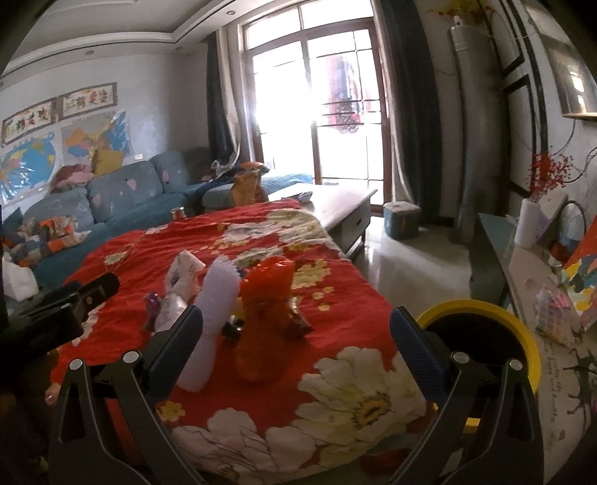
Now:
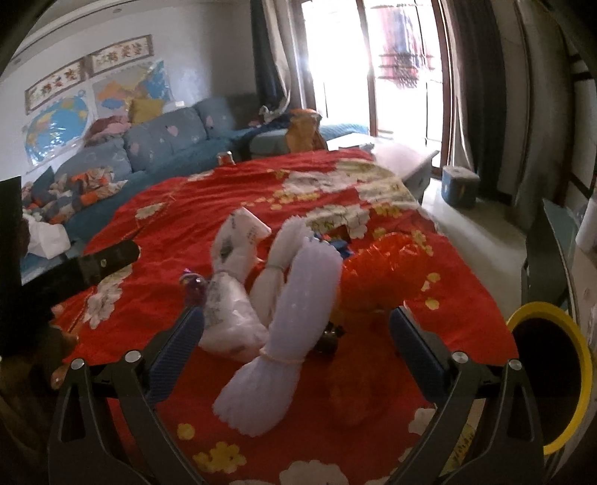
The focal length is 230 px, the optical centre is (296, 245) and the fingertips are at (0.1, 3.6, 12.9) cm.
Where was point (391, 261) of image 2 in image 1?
[268, 272]
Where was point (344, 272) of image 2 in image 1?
[242, 284]
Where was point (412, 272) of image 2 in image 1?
[280, 276]
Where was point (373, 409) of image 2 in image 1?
[266, 372]
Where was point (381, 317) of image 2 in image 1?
[264, 308]
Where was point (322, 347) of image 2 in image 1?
[235, 338]
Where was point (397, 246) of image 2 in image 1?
[274, 262]
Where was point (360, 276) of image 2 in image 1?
[249, 283]
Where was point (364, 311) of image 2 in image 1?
[251, 305]
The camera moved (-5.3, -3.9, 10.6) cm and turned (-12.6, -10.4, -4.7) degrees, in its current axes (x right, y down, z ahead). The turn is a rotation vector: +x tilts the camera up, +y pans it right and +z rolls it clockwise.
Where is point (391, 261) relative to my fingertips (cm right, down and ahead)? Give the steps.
Match in image 1: (268, 272)
Lens distortion: too large to triangulate
Estimated depth ≈ 15.1 cm
Right of the camera ≈ 6.7 cm
Down from the camera ≈ 1.1 cm
From the fingertips = (right, down, depth) - fingertips = (6.7, 1.1, 15.1) - (0.1, 3.6, 12.9) = (6.6, -2.5, 2.2) cm
Is that point where the fingertips would close? no
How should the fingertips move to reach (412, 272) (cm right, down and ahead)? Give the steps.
Match in image 1: (280, 276)
Lens distortion: too large to triangulate
Estimated depth ≈ 14.4 cm
Right of the camera ≈ 8.0 cm
Down from the camera ≈ 1.9 cm
From the fingertips = (right, down, depth) - fingertips = (8.0, 1.9, 14.4) - (0.1, 3.6, 12.9) = (7.9, -1.7, 1.5) cm
Is that point where the fingertips would close? no
